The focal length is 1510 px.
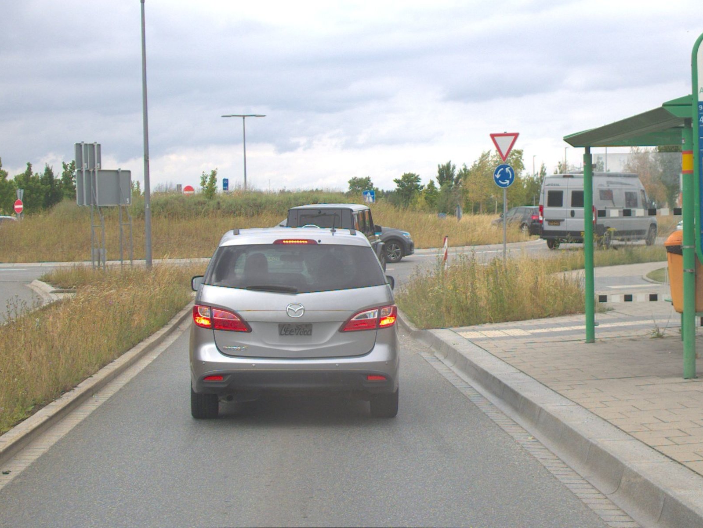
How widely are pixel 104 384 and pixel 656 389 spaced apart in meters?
5.29

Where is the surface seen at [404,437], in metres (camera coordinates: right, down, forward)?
(0.41, 1.32, 11.57)

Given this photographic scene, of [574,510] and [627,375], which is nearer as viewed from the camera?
[574,510]

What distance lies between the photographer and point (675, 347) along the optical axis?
16768mm

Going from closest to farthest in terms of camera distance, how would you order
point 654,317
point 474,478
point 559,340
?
point 474,478, point 559,340, point 654,317

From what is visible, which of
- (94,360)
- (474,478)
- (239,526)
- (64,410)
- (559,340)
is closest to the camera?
(239,526)

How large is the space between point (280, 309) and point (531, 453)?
7.76 feet

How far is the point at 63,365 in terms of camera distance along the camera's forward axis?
14.1 meters

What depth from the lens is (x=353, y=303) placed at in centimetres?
1178

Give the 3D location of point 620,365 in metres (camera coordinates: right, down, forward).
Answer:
(2.67, 1.00, 14.99)

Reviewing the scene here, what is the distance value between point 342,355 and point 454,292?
1300 centimetres

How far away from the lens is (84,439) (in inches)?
449

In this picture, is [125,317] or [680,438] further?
[125,317]

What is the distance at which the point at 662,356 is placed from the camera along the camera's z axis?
15730 millimetres

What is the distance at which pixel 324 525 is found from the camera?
802 cm

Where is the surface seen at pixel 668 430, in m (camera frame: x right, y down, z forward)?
(2.19, 1.14, 10.45)

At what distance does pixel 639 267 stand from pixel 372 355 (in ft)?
88.8

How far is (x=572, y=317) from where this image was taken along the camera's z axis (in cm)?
2264

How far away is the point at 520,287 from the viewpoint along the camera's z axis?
77.5ft

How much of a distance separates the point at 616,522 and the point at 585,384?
5.26 metres

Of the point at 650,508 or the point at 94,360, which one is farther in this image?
the point at 94,360

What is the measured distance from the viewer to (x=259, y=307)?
11.8 m

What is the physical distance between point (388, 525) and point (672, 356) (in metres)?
8.36
